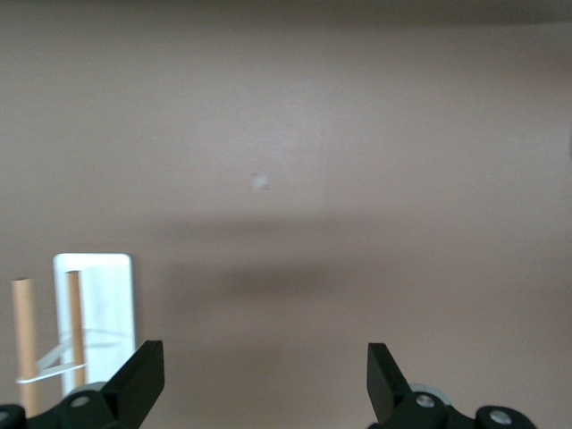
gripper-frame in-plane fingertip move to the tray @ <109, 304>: 26 cm to the left / 10 cm down
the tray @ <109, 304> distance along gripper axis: 35 cm
